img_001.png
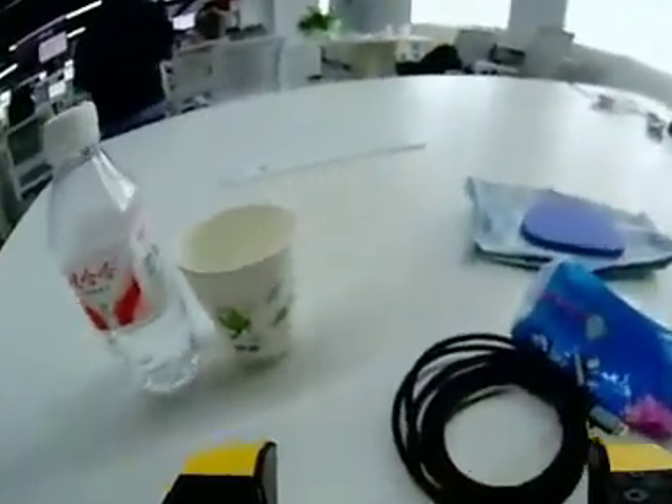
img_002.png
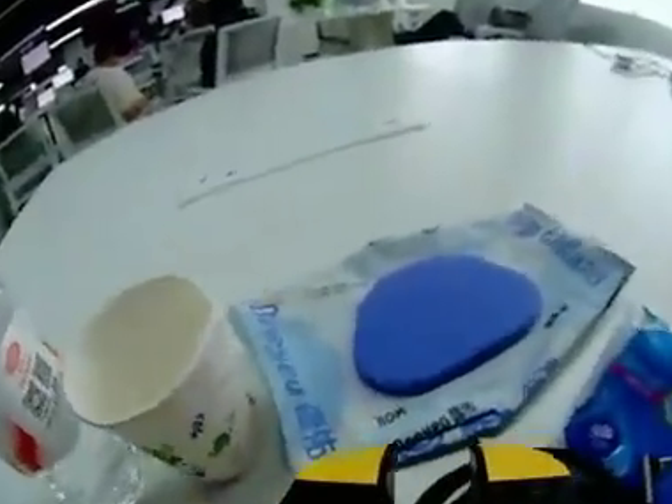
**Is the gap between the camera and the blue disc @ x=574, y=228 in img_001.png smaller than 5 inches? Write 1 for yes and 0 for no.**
0

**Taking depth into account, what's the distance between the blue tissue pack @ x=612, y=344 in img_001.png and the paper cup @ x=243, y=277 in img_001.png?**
Approximately 8.9 inches.

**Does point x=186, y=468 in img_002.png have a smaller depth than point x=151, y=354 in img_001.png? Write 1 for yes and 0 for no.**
1

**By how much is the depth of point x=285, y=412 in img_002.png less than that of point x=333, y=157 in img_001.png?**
14.0 inches.

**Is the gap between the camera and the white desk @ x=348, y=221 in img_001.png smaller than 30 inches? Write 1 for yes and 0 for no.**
1

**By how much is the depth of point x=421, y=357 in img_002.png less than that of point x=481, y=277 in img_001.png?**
4.3 inches.

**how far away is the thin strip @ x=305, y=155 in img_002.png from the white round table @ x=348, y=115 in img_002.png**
Approximately 4.9 inches.

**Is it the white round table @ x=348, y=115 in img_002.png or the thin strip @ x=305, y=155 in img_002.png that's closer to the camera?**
The thin strip.

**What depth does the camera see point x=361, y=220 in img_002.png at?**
Approximately 11.6 inches.

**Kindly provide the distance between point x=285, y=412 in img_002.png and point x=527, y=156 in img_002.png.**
Approximately 13.2 inches.

